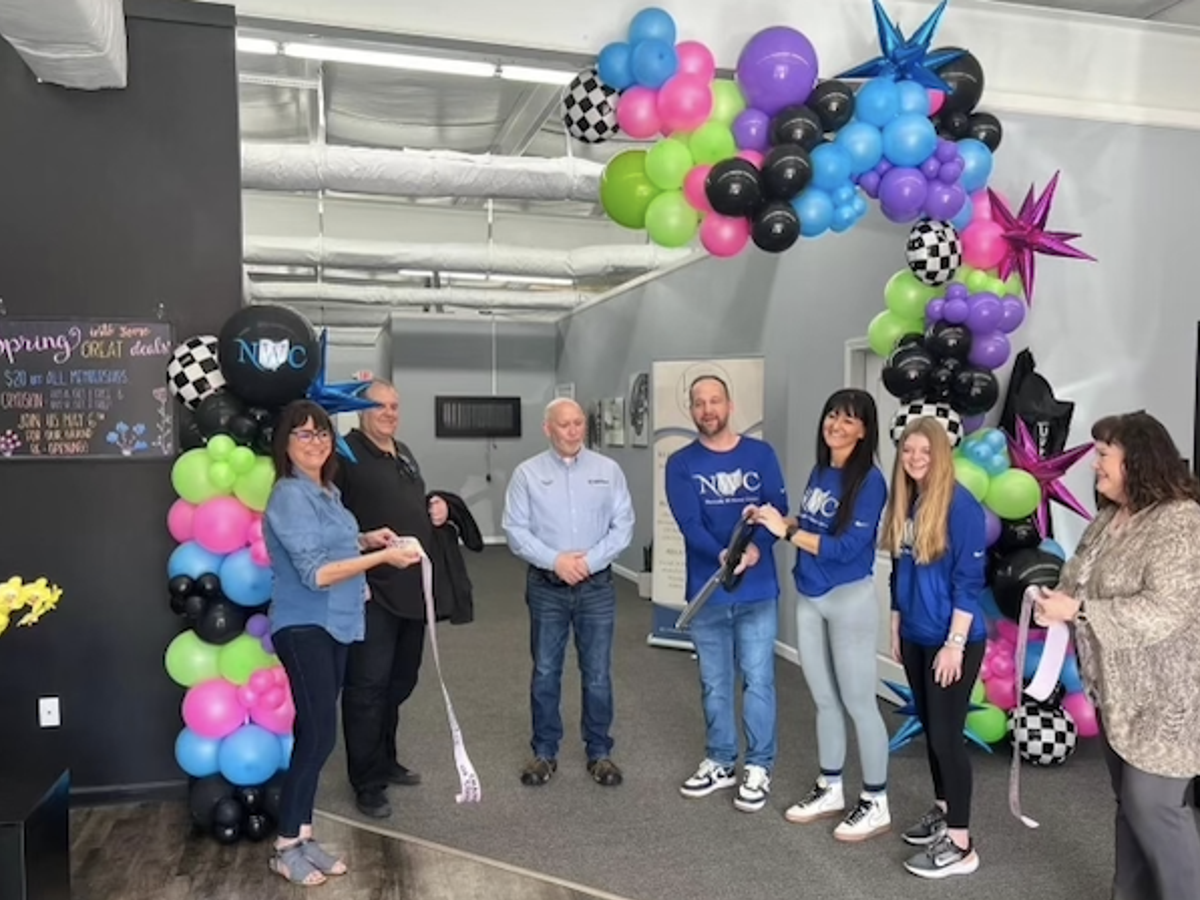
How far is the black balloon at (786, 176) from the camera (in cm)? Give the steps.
Opposite edges: (786, 144), (786, 202)
Physical size ≈ 22.0 cm
Size in the image = 202 − 144 = 58 px
Focal length ≈ 1050 px
Distance from the camera = focal length × physical size ÷ size in the image = 1050 × 22.0 ÷ 58 = 398.3 cm
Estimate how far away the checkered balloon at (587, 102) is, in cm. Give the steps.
Opposite edges: (590, 69), (590, 144)
Physical size ≈ 29.9 cm
Size in the image = 144 − 69 = 75 px
Distance from the camera = focal length × physical size ÷ size in the image = 1050 × 29.9 ÷ 75 = 418.6 cm
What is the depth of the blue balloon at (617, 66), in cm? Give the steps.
Opposite edges: (615, 41), (615, 91)
Physical size ≈ 19.4 cm
Size in the image = 91 − 41 = 50 px
Distance from the camera = focal length × physical size ÷ size in the image = 1050 × 19.4 ÷ 50 = 407.4 cm
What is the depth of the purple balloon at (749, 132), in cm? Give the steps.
Opposite edges: (750, 107), (750, 150)
Physical size ≈ 16.9 cm
Size in the image = 150 − 107 = 43 px
Distance from the camera = focal length × physical size ÷ size in the image = 1050 × 16.9 ÷ 43 = 412.7 cm
